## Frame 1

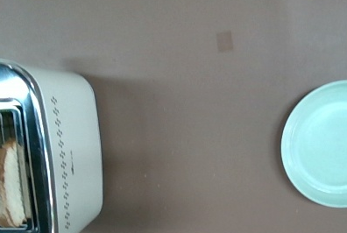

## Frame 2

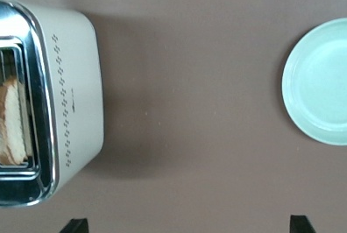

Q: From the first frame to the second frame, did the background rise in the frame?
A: yes
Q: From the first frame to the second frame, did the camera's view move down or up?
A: down
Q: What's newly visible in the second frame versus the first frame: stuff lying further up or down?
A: down
